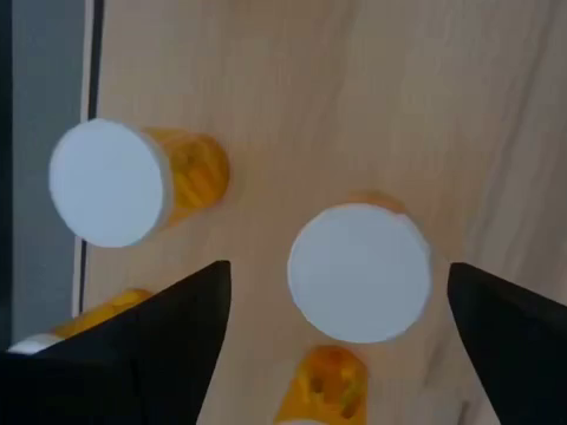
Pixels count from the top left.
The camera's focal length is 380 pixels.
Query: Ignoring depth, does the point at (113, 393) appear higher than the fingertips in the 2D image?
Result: no
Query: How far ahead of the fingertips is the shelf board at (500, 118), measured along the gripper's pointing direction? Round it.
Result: 11 centimetres
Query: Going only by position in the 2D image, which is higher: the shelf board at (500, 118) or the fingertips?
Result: the shelf board at (500, 118)
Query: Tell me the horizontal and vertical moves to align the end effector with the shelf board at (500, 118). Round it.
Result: 9 centimetres to the right, then 4 centimetres up
